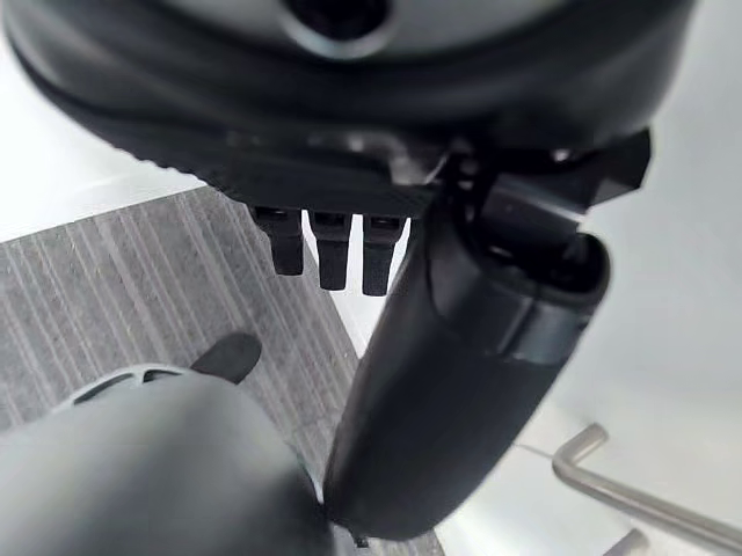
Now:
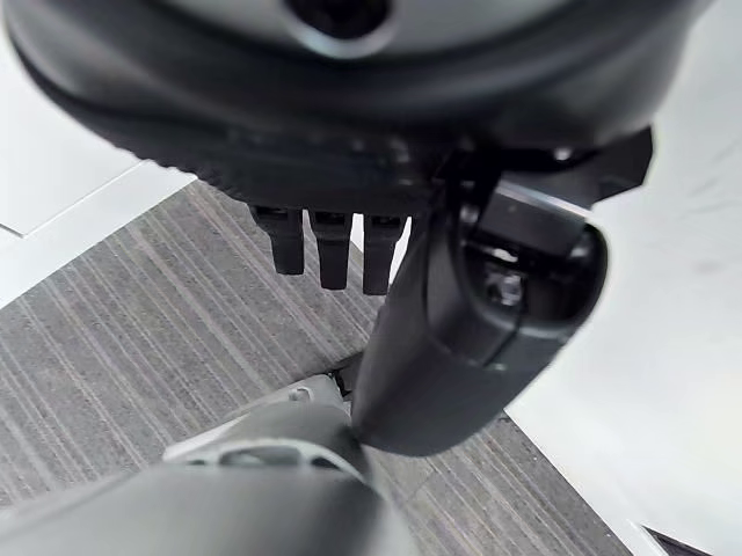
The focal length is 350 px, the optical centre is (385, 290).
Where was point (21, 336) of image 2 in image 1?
out of view
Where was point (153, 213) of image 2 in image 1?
[131, 212]
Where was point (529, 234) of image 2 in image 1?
on the gripper
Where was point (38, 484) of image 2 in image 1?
out of view
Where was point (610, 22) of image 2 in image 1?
on the gripper
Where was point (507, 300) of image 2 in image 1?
moved
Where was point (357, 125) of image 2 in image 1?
on the gripper
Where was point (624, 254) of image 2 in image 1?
out of view
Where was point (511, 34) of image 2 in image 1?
on the gripper
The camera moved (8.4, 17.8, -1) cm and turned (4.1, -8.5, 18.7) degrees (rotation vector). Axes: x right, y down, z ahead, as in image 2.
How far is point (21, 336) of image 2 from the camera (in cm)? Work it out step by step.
In image 1: out of view, so can't triangulate
Estimated depth ≈ 57.4 cm
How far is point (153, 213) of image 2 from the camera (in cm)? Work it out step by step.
In image 1: (131, 212)
Lens distortion: small
With the camera's turn undone = (131, 212) rotated by (-4.1, 8.5, -18.7) degrees = (197, 312)
Shift in y = 312 - 213 = 99 px
Pixels from centre = 312 - 290 = 22 px
Depth = (focal length * move down - pixels from centre * move ahead) / shift = (350 * 17.8 - 22 * (-1)) / 99 = (6230 - (-22)) / 99 = 6252 / 99 = 63.2 cm
